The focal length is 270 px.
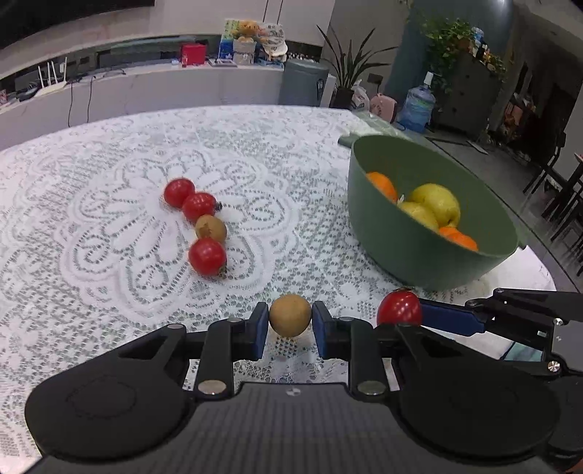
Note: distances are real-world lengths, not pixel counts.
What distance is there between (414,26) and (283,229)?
102.64 inches

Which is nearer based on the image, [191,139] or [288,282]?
[288,282]

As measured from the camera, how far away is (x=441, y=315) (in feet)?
0.492

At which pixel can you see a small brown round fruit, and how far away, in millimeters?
(290, 315), 142 millimeters

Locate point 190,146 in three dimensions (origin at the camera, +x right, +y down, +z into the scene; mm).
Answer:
(-143, -137, 347)

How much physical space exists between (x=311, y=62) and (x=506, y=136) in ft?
13.752

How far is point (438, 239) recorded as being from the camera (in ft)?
0.562

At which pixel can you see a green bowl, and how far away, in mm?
(400, 240), 195 mm

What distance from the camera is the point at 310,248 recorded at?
0.253 meters

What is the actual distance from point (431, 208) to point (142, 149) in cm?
37.8

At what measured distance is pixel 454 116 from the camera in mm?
2320

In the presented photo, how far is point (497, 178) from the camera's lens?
6.595 feet

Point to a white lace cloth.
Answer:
(109, 182)

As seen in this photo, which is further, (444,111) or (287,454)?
(444,111)

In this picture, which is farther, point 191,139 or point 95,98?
point 95,98

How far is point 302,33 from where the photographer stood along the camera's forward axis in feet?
4.844

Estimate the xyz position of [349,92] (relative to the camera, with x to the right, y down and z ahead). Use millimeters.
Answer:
(420, -1110, 1754)

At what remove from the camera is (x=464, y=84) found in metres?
2.040

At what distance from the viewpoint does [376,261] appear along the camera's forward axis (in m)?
0.236

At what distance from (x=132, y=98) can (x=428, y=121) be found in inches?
93.46
